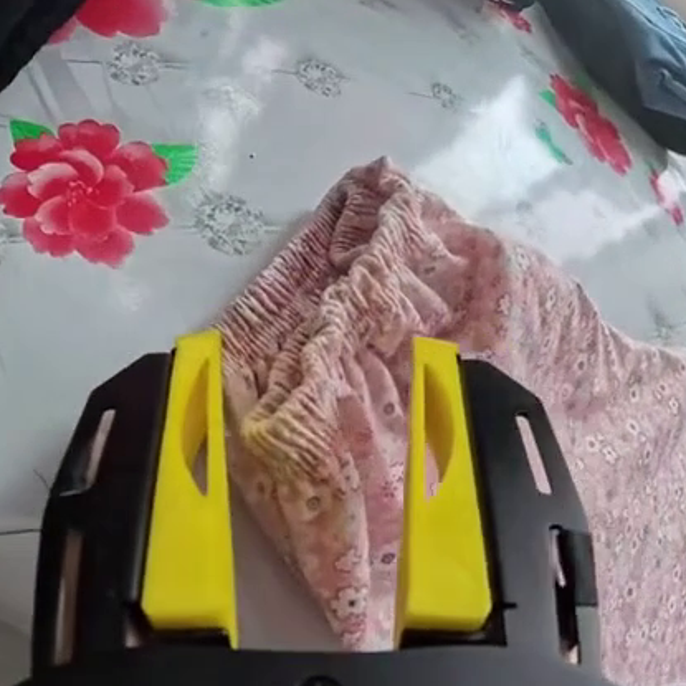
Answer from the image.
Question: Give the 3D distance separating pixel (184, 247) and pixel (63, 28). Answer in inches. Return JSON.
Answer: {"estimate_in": 6.0}

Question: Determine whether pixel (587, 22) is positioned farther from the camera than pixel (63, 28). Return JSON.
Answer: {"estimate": true}

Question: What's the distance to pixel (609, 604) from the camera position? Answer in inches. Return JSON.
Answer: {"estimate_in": 9.2}

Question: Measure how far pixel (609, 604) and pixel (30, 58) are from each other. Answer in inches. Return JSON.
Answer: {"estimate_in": 17.5}

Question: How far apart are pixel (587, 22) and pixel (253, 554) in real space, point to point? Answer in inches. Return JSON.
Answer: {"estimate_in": 27.2}

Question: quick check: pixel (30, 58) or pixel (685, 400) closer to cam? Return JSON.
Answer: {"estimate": "pixel (30, 58)"}

